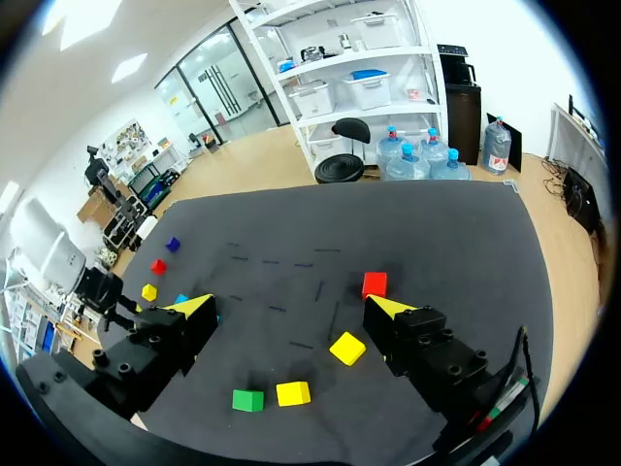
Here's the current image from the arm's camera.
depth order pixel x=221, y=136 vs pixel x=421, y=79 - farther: Pixel x=221, y=136
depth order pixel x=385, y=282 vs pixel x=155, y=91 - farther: Pixel x=155, y=91
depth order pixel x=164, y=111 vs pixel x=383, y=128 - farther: Pixel x=164, y=111
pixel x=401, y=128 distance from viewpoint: 125 cm
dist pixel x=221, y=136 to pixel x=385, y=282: 440 cm
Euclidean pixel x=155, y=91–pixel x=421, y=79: 501 cm
